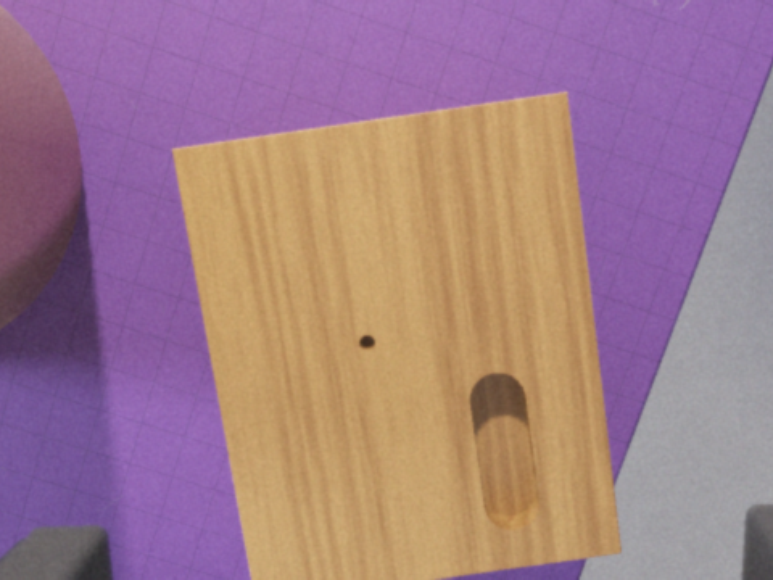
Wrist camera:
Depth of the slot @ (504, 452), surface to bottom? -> 0.4 in
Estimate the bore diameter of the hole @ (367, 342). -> 0.2 in
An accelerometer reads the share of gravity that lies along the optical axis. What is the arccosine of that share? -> 8°
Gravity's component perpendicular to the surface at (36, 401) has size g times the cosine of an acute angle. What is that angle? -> 0°
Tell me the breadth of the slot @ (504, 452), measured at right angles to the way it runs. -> 0.7 in
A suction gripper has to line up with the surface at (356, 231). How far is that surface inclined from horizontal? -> 0°
